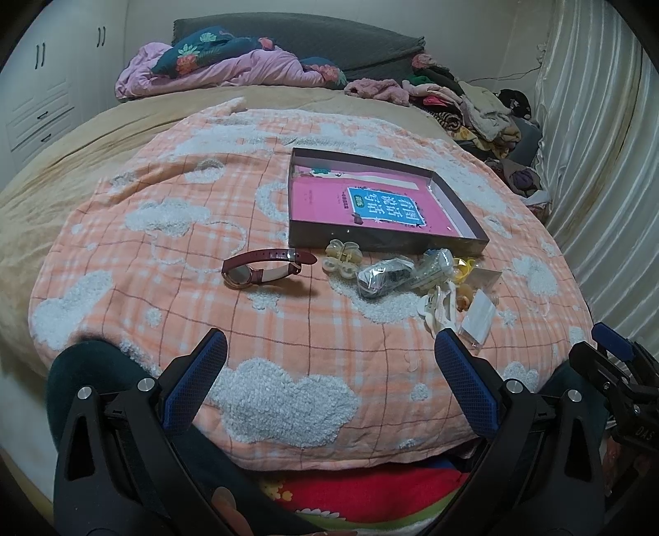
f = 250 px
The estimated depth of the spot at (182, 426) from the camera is 60 mm.
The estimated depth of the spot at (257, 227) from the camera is 315 mm.
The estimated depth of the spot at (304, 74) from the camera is 1228 mm.
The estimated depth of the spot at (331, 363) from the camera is 223 mm.
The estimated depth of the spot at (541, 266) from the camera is 392 mm.
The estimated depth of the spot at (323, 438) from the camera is 200 mm.
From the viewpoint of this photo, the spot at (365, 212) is 376 mm away.
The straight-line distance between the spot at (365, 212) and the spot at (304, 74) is 1382 mm.
